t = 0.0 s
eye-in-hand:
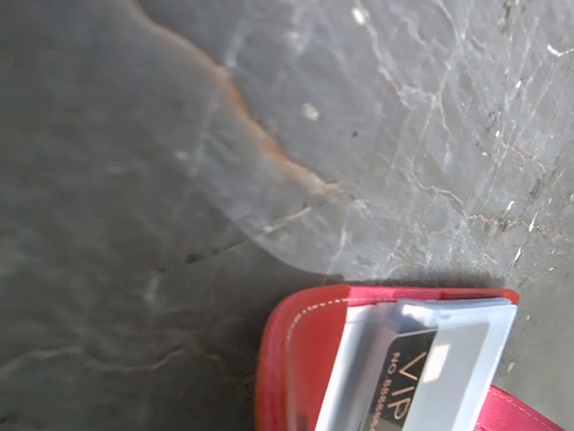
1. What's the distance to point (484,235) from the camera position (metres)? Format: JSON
{"answer_m": 0.134}
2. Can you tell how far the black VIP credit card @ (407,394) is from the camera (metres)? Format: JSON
{"answer_m": 0.106}
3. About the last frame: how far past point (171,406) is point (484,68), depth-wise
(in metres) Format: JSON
{"answer_m": 0.035}
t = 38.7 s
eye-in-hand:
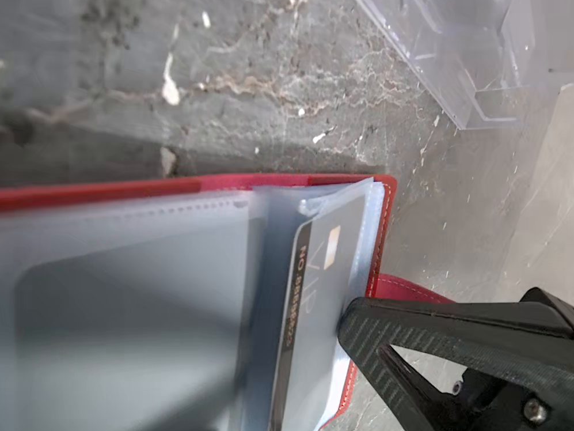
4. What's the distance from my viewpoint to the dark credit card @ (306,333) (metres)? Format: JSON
{"answer_m": 0.116}
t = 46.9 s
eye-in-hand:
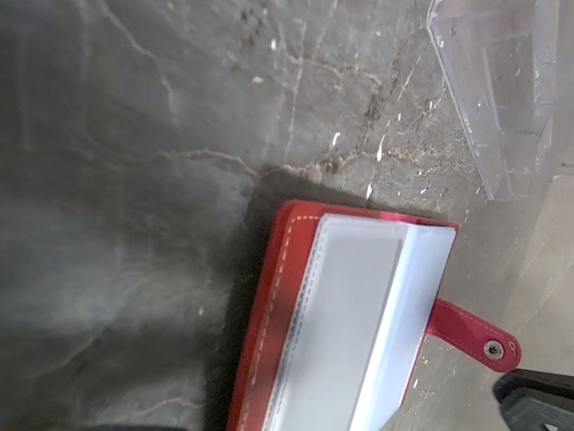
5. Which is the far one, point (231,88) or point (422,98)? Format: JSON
{"answer": "point (422,98)"}
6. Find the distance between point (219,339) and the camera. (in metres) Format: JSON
{"answer_m": 0.090}
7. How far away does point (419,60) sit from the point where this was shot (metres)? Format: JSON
{"answer_m": 0.137}
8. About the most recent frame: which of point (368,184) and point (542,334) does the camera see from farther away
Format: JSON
{"answer": "point (542,334)"}
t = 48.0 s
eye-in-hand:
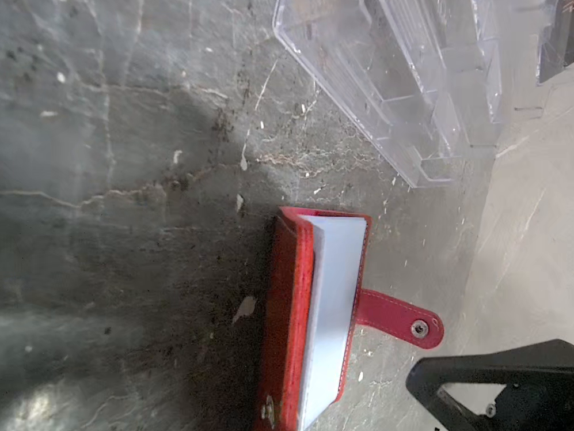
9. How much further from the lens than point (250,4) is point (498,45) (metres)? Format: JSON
{"answer_m": 0.086}
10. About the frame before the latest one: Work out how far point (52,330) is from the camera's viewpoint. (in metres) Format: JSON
{"answer_m": 0.059}
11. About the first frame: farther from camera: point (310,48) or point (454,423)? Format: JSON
{"answer": "point (454,423)"}
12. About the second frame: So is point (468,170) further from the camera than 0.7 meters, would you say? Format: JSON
{"answer": false}
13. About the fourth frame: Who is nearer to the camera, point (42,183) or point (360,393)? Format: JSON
{"answer": "point (42,183)"}
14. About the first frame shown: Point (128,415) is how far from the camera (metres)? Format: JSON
{"answer_m": 0.066}
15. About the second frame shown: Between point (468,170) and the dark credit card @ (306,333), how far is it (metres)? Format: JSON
{"answer_m": 0.206}
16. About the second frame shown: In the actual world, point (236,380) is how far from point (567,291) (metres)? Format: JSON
{"answer_m": 0.681}
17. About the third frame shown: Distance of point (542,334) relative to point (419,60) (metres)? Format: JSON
{"answer_m": 0.703}
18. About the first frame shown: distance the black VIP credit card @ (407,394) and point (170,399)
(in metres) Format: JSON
{"answer_m": 0.068}
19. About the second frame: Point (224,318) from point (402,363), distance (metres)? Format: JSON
{"answer_m": 0.083}
